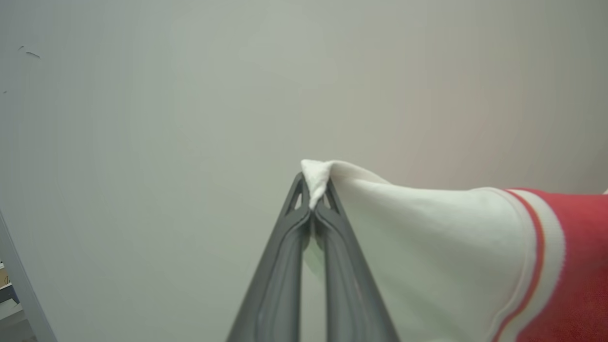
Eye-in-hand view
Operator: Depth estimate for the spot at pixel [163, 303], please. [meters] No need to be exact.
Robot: Around 0.29 meters.
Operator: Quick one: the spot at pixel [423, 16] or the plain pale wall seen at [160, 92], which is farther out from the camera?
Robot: The spot at pixel [423, 16].
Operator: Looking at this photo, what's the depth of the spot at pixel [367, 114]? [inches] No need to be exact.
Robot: Around 11 inches.
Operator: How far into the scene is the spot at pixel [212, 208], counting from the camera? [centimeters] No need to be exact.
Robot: Around 28 centimeters.
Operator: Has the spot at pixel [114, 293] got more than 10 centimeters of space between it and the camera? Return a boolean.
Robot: True
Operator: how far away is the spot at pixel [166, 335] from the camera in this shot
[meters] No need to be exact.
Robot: Around 0.29 meters.
